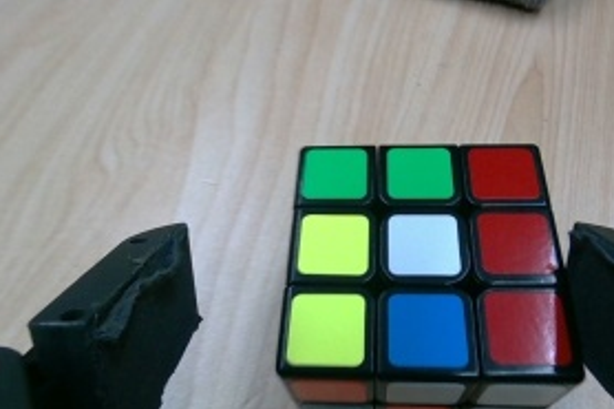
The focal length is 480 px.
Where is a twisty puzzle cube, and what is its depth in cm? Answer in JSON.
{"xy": [427, 350], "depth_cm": 8.0}
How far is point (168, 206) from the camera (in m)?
0.178
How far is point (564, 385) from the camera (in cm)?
7.8
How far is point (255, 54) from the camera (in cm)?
21.8
